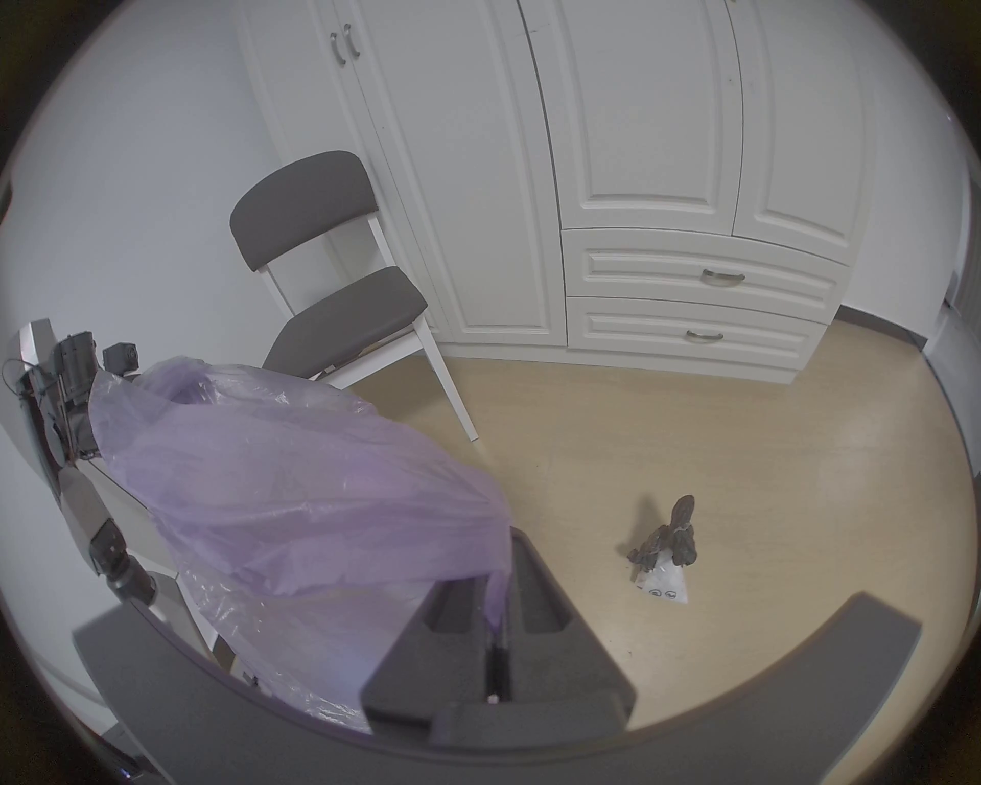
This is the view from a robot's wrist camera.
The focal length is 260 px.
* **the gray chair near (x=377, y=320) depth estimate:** 0.442 m
